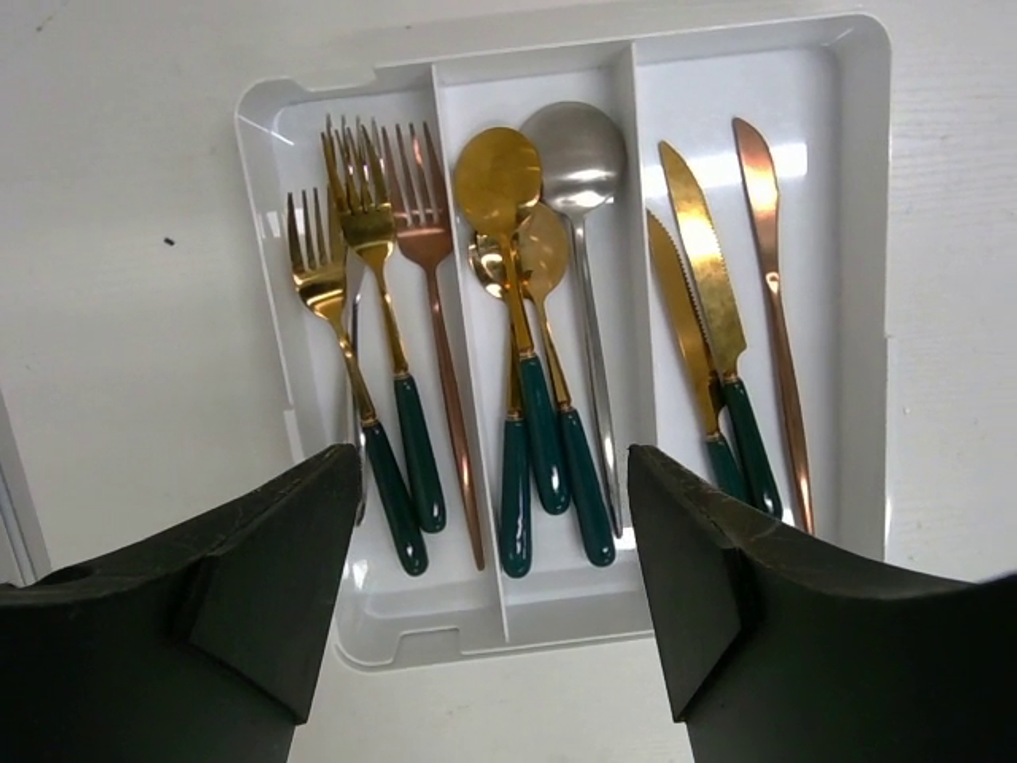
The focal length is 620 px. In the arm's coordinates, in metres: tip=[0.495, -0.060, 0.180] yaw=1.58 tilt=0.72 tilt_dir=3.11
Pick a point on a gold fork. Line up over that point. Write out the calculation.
Gold fork: pixel (320, 263)
Going straight down, the gripper lands at: (490, 368)
Error right in the picture ≈ -0.076 m
Error up in the picture ≈ 0.051 m
Picture right, in the arm's axes = (cos(yaw), sin(yaw)) = (cos(1.58), sin(1.58)) = (-0.009, 1.000)
Picture up, in the arm's axes = (-sin(yaw), cos(yaw)) = (-1.000, -0.009)
Move = error right · picture right + error up · picture up = -0.076 · (-0.009, 1.000) + 0.051 · (-1.000, -0.009) = (-0.050, -0.076) m
New position = tip + move = (0.495, -0.060) + (-0.050, -0.076) = (0.445, -0.136) m
Length of the move = √((-0.050)² + (-0.076)²) = 0.091 m
Lined up already (within 0.02 m)? 0.091 ≥ 0.02, so no
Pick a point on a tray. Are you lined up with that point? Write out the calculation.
Tray: pixel (811, 80)
Going straight down, the gripper lands at: (490, 368)
Error right in the picture ≈ 0.146 m
Error up in the picture ≈ 0.131 m
Picture right, in the arm's axes = (cos(yaw), sin(yaw)) = (cos(1.58), sin(1.58)) = (-0.009, 1.000)
Picture up, in the arm's axes = (-sin(yaw), cos(yaw)) = (-1.000, -0.009)
Move = error right · picture right + error up · picture up = 0.146 · (-0.009, 1.000) + 0.131 · (-1.000, -0.009) = (-0.132, 0.145) m
New position = tip + move = (0.495, -0.060) + (-0.132, 0.145) = (0.363, 0.085) m
Length of the move = √((-0.132)² + 0.145²) = 0.196 m
Lined up (within 0.02 m)? 0.196 ≥ 0.02, so no
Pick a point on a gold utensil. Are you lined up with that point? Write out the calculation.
Gold utensil: pixel (754, 151)
Going straight down, the gripper lands at: (490, 368)
Error right in the picture ≈ 0.122 m
Error up in the picture ≈ 0.100 m
Picture right, in the arm's axes = (cos(yaw), sin(yaw)) = (cos(1.58), sin(1.58)) = (-0.009, 1.000)
Picture up, in the arm's axes = (-sin(yaw), cos(yaw)) = (-1.000, -0.009)
Move = error right · picture right + error up · picture up = 0.122 · (-0.009, 1.000) + 0.100 · (-1.000, -0.009) = (-0.101, 0.121) m
New position = tip + move = (0.495, -0.060) + (-0.101, 0.121) = (0.394, 0.061) m
Length of the move = √((-0.101)² + 0.121²) = 0.158 m
Lined up (within 0.02 m)? 0.158 ≥ 0.02, so no
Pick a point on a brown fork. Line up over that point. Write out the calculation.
Brown fork: pixel (421, 210)
Going straight down, the gripper lands at: (490, 368)
Error right in the picture ≈ -0.029 m
Error up in the picture ≈ 0.073 m
Picture right, in the arm's axes = (cos(yaw), sin(yaw)) = (cos(1.58), sin(1.58)) = (-0.009, 1.000)
Picture up, in the arm's axes = (-sin(yaw), cos(yaw)) = (-1.000, -0.009)
Move = error right · picture right + error up · picture up = -0.029 · (-0.009, 1.000) + 0.073 · (-1.000, -0.009) = (-0.073, -0.030) m
New position = tip + move = (0.495, -0.060) + (-0.073, -0.030) = (0.422, -0.090) m
Length of the move = √((-0.073)² + (-0.030)²) = 0.079 m
Lined up already (within 0.02 m)? 0.079 ≥ 0.02, so no
